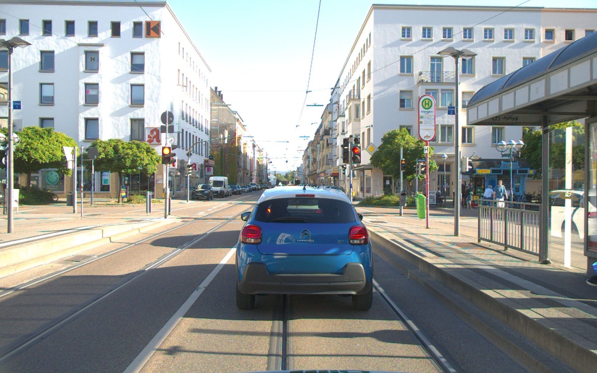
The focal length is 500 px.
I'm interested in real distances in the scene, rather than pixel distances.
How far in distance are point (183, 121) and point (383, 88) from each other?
22.9 meters

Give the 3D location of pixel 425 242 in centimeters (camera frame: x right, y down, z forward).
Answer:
(262, 120, 1075)

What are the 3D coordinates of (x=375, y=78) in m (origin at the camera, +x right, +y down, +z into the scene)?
(6.92, -9.69, 48.42)

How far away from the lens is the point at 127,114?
47687 mm

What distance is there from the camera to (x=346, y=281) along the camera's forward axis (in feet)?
18.8

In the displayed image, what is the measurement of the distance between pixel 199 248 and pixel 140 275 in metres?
3.43

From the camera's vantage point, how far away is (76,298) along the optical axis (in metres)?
6.84

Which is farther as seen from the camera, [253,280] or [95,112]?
[95,112]

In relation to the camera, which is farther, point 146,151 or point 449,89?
point 449,89

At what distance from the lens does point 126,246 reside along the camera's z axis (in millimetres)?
12687

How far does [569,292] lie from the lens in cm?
575

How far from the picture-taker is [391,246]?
1107 centimetres

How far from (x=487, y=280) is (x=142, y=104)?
169 feet

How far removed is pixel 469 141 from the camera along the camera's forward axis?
4944 centimetres

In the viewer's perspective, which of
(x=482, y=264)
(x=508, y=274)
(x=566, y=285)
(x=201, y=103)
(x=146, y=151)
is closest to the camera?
(x=566, y=285)

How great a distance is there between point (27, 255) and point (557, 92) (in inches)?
357

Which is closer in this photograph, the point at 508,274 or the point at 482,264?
the point at 508,274

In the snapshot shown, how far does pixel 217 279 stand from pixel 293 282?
2.73 meters

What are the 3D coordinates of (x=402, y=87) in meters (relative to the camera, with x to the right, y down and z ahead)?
(9.59, -8.83, 48.48)

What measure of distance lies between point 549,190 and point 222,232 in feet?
34.1

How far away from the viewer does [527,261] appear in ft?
27.1

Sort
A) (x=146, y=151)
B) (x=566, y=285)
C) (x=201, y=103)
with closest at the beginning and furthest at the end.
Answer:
(x=566, y=285)
(x=146, y=151)
(x=201, y=103)

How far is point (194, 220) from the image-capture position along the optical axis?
22.1 metres
